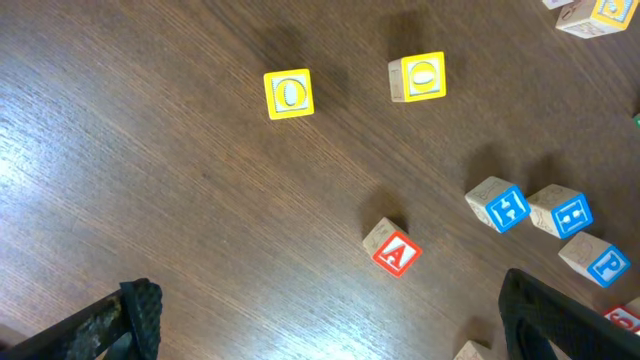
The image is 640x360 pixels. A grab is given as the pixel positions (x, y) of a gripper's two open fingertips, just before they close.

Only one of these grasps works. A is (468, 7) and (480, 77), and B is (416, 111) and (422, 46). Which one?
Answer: B

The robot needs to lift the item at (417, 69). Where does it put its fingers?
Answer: [[365, 83], [455, 79]]

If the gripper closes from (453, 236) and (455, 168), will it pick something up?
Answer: No

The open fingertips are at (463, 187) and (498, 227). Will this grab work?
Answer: Yes

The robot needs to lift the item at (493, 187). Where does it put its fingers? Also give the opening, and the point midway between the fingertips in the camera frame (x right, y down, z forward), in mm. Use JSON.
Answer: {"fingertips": [[464, 219], [515, 181]], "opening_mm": 53, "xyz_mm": [144, 17, 275]}

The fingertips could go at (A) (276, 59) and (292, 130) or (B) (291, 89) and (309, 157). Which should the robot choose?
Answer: A

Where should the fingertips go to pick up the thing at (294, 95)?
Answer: [[253, 97], [324, 93]]

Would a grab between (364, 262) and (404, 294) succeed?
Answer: No

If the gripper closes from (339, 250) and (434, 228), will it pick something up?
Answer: Yes

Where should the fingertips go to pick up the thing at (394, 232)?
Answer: [[368, 261], [408, 222]]

